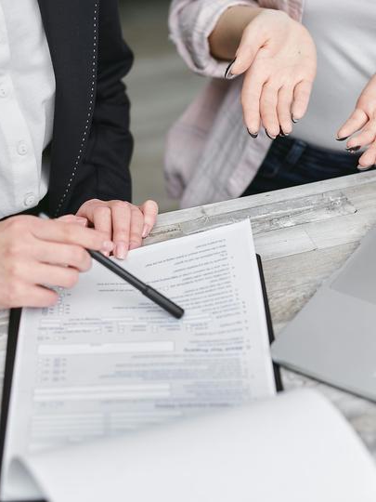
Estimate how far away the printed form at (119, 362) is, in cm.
64.2
